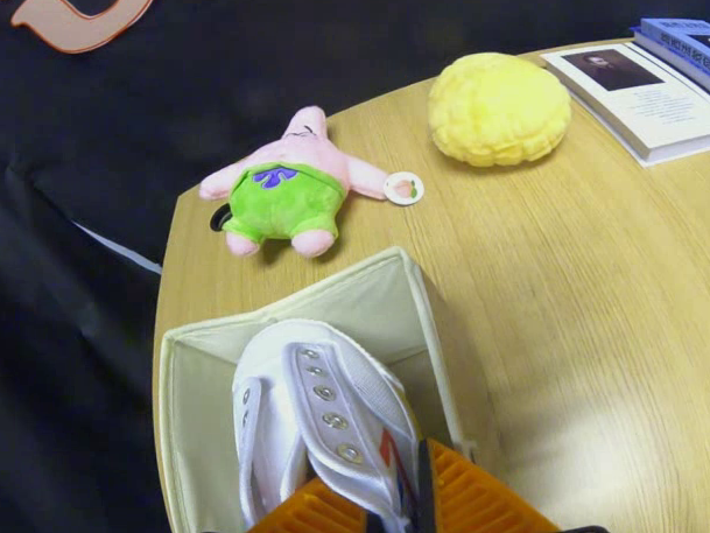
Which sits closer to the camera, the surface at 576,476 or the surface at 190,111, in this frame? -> surface at 576,476
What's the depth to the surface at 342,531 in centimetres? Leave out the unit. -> 8.1
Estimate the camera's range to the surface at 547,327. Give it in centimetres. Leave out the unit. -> 31.5
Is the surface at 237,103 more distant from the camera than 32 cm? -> Yes
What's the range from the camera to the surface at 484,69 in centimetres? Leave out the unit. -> 36.9
